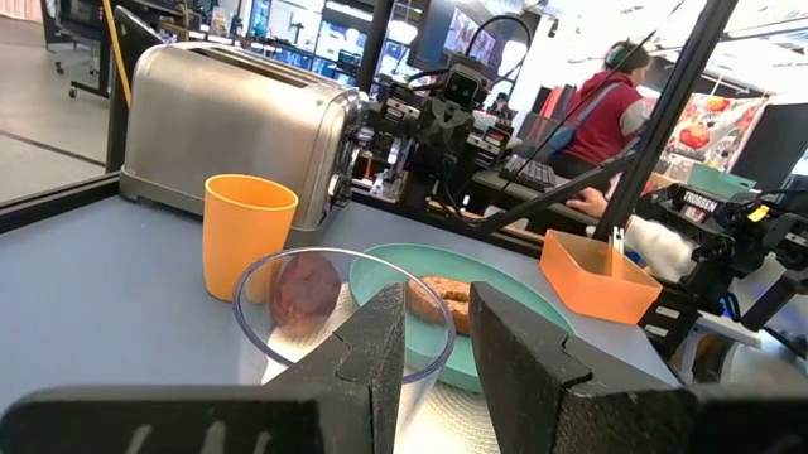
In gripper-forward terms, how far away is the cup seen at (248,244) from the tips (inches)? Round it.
About 9 inches, forward only.
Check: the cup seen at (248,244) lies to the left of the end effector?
yes
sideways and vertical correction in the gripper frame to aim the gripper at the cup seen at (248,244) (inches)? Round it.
The gripper should go 6 inches left and 3 inches down.
